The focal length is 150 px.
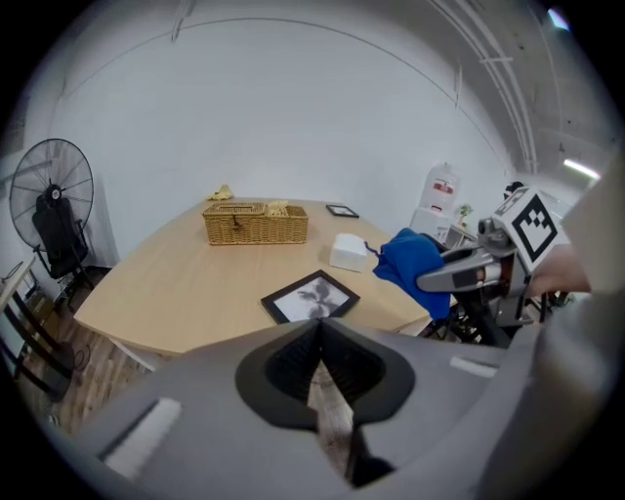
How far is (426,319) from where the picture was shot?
26.4cm

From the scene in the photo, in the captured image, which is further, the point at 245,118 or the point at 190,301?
the point at 245,118

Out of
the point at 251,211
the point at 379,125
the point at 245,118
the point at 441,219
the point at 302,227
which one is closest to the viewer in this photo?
the point at 251,211

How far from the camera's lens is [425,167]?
3.691 feet

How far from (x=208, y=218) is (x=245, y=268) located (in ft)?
0.59

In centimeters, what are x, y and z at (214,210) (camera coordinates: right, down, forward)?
(-28.4, -10.9, 36.0)

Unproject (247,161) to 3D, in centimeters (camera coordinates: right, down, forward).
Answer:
(-45.5, -58.9, 85.3)

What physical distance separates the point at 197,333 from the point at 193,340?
0.042 ft

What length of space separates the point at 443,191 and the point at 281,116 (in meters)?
1.50

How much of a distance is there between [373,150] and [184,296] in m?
1.34

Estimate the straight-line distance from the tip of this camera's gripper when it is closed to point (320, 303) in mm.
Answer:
151

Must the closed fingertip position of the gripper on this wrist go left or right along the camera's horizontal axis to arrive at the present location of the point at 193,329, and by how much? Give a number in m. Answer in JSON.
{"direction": "left", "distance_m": 0.197}

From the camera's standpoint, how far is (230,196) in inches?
35.37

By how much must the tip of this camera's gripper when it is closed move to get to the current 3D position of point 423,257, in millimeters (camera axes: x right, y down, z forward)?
(131, -43, 54)

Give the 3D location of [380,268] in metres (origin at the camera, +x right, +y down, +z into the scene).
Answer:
(0.093, 0.027, 0.199)

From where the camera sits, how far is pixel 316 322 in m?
0.10

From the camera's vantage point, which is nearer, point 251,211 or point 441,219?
point 251,211

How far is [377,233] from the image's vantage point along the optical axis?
25.37 inches

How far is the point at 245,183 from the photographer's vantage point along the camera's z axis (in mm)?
922

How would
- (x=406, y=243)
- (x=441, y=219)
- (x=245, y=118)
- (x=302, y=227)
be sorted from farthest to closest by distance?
(x=441, y=219) > (x=245, y=118) > (x=302, y=227) > (x=406, y=243)

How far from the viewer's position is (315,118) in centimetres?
79.5

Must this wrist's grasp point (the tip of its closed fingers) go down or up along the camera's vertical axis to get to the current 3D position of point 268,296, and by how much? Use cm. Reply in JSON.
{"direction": "down", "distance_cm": 3.1}

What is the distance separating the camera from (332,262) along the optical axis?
369 millimetres

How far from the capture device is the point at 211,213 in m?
0.34

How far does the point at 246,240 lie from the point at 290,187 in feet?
2.40

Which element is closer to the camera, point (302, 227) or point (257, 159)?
point (302, 227)

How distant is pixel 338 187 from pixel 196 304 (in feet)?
3.64
